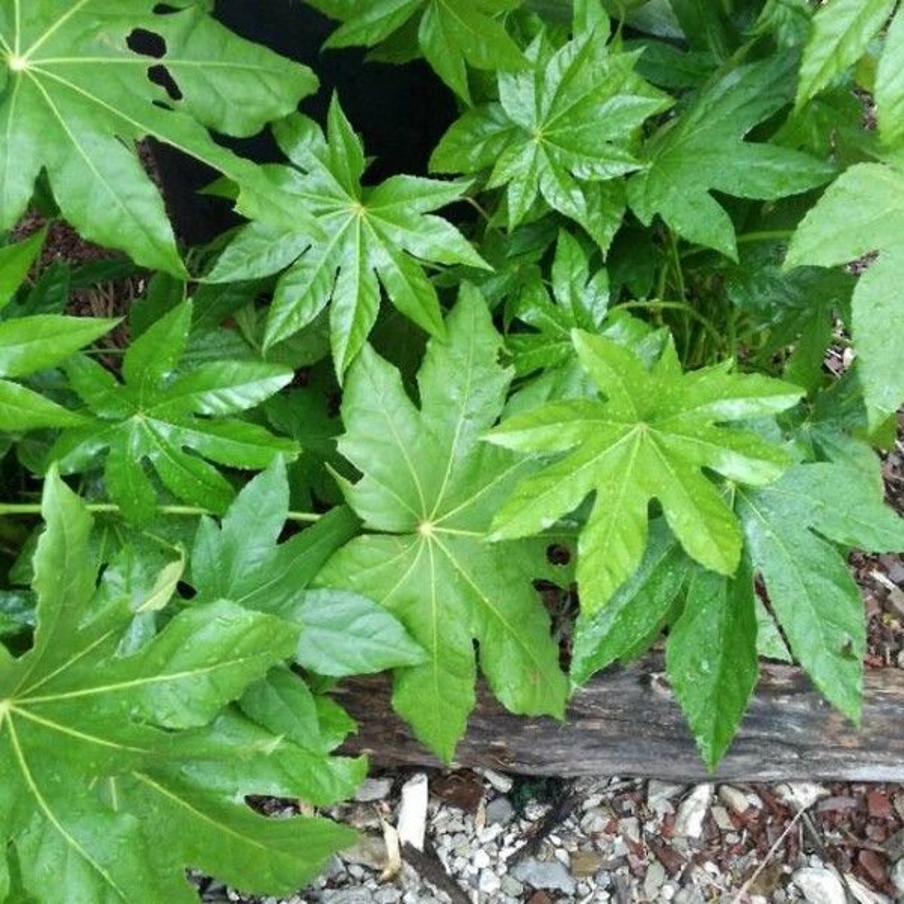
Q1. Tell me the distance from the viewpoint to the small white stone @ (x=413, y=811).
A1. 108.5 cm

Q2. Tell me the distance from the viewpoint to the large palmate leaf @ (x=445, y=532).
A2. 89.4 cm

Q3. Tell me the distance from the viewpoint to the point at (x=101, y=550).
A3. 90.0 cm

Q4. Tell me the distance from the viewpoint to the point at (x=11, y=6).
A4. 79.7 cm

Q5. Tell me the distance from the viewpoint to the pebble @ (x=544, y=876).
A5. 107.3 cm

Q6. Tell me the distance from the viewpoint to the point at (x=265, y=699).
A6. 87.1 cm

